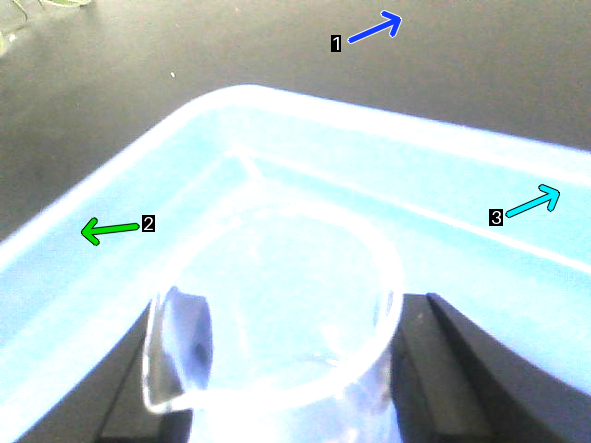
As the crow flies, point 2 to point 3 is 20 cm.
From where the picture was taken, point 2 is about 22 cm away.
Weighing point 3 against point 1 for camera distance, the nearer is point 3.
